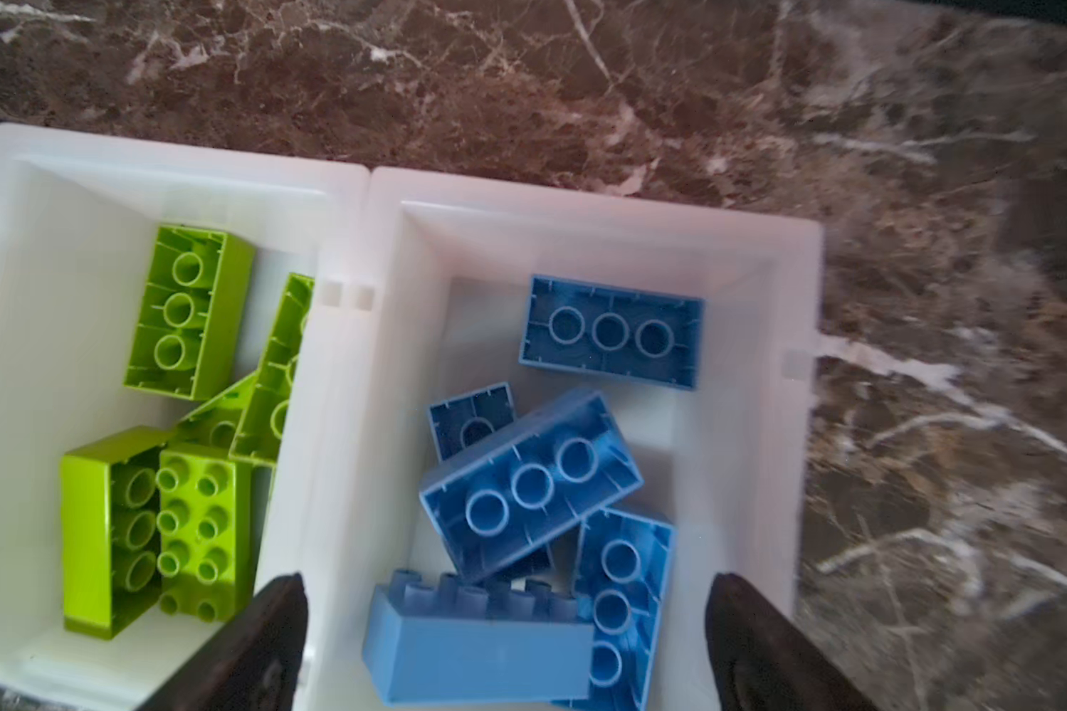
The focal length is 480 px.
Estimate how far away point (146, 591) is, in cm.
18.4
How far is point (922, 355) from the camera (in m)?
0.19
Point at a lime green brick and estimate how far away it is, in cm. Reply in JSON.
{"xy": [112, 584], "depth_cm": 16.9}
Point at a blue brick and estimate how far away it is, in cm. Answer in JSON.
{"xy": [505, 495], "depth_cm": 15.6}
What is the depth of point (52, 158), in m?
0.14
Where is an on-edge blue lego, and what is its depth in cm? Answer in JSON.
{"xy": [596, 329], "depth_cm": 17.6}
